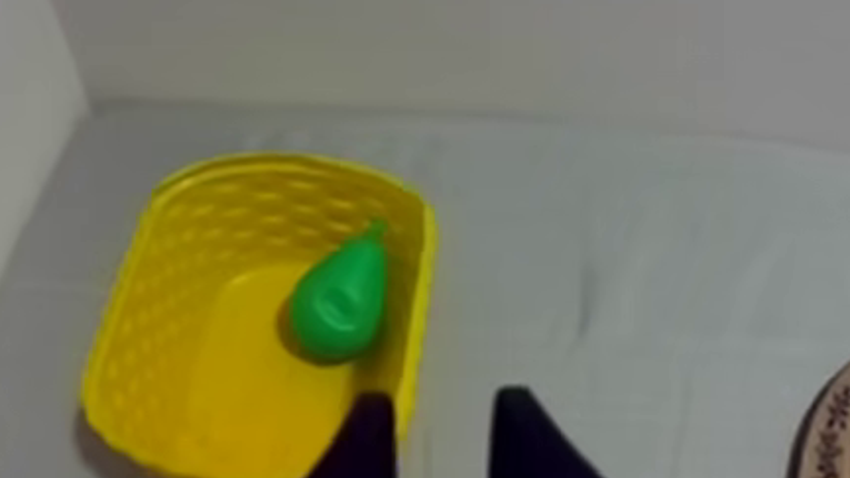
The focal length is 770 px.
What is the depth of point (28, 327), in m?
0.56
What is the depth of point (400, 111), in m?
0.70
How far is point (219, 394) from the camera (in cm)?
52.3
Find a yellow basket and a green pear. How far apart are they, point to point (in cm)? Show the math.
Yellow basket: pixel (168, 313), depth ≈ 51.1 cm
Green pear: pixel (339, 298), depth ≈ 51.4 cm
Difference across the image ≈ 12.3 cm
Depth difference = 51.4 - 51.1 = 0.3 cm
Total distance = √(difference across the image² + depth difference²) = √(12.3² + 0.3²) = 12.3 cm
